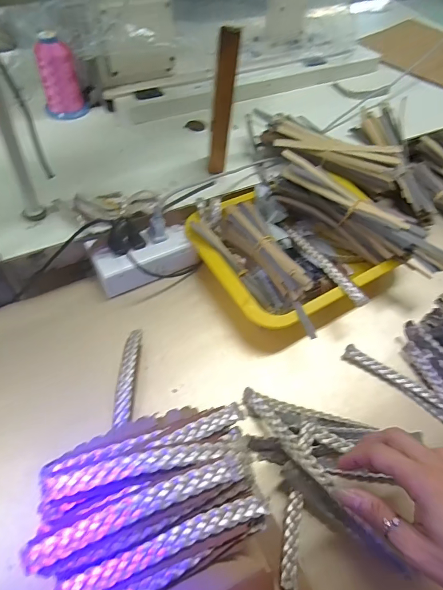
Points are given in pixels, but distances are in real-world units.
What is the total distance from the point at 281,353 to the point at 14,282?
1.054ft

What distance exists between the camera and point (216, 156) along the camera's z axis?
532mm

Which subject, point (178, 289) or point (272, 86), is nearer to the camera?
point (178, 289)

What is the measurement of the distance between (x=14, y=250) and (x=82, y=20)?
14.44 inches

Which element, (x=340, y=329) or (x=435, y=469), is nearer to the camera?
(x=435, y=469)

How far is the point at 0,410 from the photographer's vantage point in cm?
37.7

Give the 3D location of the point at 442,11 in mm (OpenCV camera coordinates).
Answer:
(617, -792, 1066)

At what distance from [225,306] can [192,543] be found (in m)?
0.282

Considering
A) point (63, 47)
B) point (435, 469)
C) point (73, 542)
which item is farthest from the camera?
point (63, 47)

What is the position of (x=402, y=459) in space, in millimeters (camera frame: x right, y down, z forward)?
(134, 121, 282)

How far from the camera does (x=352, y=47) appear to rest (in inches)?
29.82

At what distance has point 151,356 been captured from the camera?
1.393 ft

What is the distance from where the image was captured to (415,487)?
0.867 ft

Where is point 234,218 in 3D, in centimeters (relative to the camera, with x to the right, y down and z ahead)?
(1.7, -9.5, 47.8)

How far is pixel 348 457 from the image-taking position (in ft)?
1.013

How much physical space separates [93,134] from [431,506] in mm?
614

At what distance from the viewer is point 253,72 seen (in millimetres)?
696

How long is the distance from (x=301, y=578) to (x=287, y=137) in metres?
0.512

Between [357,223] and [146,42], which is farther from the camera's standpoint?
[146,42]

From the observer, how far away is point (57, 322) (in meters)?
0.448

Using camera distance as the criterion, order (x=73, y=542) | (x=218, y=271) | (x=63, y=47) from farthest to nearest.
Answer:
1. (x=63, y=47)
2. (x=218, y=271)
3. (x=73, y=542)

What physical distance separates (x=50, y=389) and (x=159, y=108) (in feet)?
1.543

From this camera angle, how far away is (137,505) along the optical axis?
0.212 m
